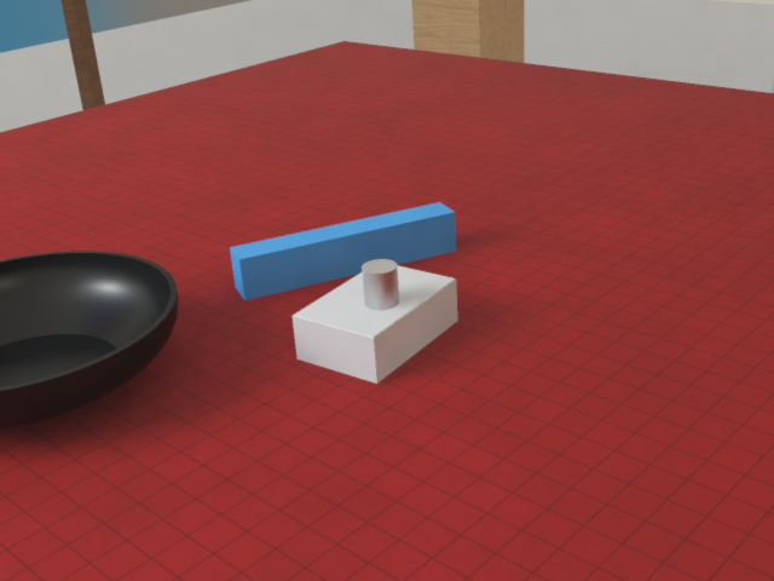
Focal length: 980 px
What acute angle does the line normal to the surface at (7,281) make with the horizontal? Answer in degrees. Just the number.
20
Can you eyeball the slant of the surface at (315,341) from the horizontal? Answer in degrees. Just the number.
90
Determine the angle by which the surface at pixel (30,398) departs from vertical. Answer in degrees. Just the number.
10
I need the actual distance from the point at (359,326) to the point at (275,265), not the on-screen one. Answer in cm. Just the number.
10.5
